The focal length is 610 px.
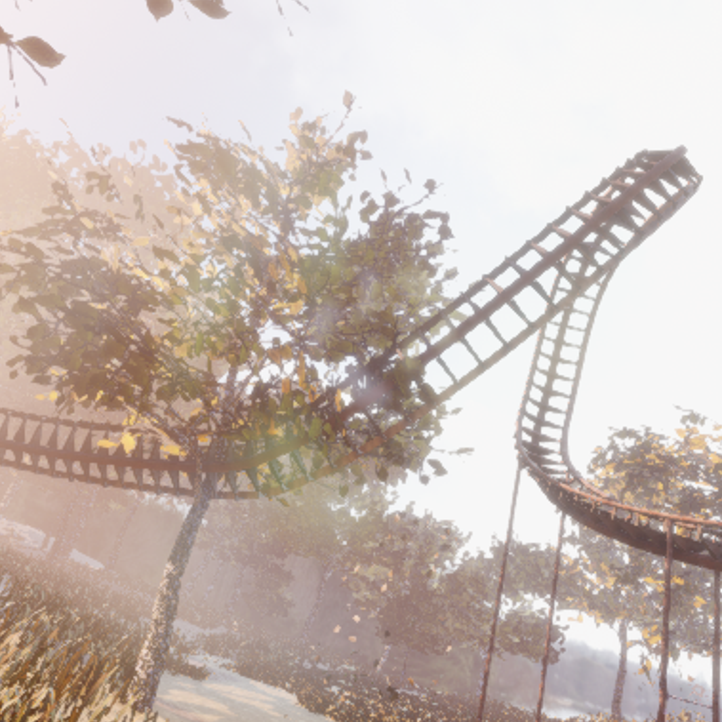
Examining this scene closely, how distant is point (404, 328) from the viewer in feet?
80.7

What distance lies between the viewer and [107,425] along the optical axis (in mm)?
24442

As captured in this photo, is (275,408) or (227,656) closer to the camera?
(275,408)

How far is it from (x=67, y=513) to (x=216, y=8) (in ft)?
201

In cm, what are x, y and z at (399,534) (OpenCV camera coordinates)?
(452, 1956, 7080)

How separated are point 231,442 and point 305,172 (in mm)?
9215

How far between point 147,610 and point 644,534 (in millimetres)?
50747

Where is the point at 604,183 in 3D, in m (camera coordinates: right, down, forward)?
(7.91, -5.78, 19.04)

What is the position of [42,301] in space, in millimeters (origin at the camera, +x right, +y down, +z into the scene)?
(-7947, -1543, 15689)

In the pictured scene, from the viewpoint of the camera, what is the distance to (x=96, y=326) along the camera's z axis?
52.9ft

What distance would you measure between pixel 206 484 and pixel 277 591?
62.9 meters

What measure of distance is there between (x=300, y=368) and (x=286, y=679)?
1161 inches

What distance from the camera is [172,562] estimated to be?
20.0 meters

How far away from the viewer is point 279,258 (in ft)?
54.5

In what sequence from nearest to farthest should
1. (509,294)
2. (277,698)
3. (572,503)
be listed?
(509,294) → (572,503) → (277,698)

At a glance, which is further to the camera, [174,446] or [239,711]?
[239,711]

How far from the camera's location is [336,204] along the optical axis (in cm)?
2212

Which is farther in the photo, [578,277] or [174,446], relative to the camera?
[578,277]

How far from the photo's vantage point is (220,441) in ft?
71.9

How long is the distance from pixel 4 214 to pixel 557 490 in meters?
43.8

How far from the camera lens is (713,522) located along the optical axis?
15434mm

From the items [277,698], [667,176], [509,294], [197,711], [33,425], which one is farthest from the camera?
[33,425]

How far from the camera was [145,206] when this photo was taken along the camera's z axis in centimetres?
6414
